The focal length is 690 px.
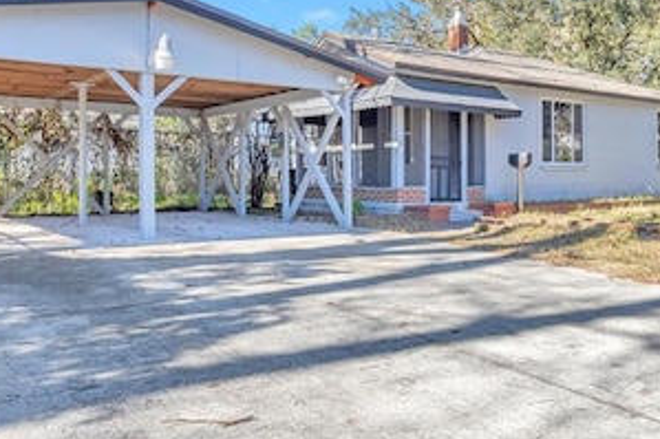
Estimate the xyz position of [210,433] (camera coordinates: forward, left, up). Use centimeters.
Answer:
(294, 47, -87)

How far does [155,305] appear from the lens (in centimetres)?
530

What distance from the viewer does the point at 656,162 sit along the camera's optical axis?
18.0 meters

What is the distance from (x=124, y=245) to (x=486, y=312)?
5.22m

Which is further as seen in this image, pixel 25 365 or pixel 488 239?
pixel 488 239

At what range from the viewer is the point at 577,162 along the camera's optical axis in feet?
52.0

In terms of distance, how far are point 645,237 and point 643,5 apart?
65.7 feet

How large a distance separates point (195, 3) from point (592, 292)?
6248 mm

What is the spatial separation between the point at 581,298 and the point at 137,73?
6.51 meters

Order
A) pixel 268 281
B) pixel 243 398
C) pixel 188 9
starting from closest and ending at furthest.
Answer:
pixel 243 398, pixel 268 281, pixel 188 9

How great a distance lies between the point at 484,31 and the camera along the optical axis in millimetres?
29746

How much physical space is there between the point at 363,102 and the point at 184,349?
8.69m

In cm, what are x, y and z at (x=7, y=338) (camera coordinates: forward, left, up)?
(445, 191, -71)

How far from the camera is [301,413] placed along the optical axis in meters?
3.14

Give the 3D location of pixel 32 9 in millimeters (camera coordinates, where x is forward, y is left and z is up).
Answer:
(8428, 3424, 2464)

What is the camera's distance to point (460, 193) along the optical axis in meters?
14.3

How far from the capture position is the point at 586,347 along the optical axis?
13.4 feet

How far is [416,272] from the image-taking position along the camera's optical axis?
271 inches

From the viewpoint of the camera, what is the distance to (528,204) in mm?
14657

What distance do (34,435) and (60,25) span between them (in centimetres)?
679

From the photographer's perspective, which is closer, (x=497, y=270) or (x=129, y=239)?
(x=497, y=270)

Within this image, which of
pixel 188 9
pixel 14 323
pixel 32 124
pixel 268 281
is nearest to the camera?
pixel 14 323

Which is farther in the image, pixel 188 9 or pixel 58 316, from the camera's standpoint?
pixel 188 9
